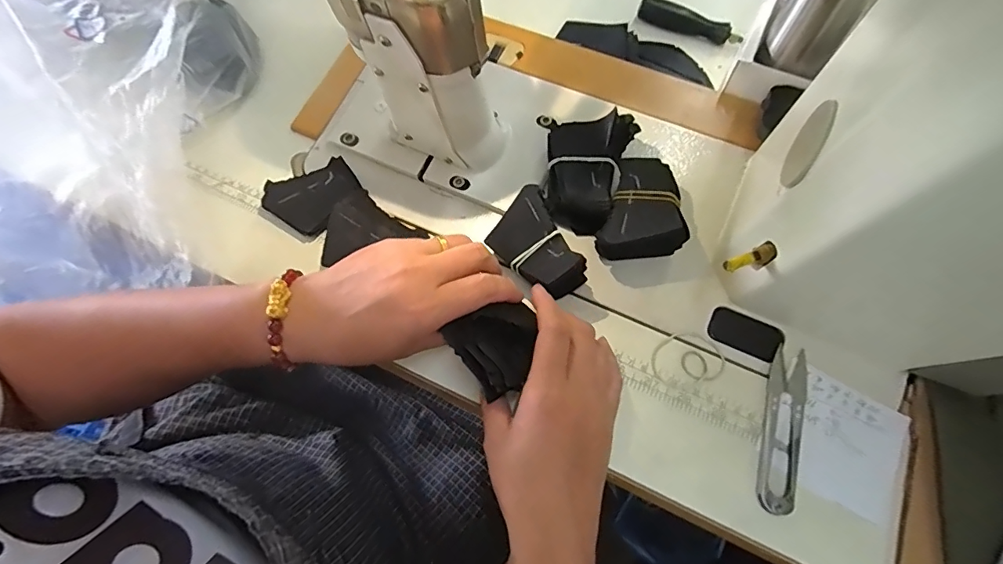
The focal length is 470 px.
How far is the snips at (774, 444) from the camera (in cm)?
32.9
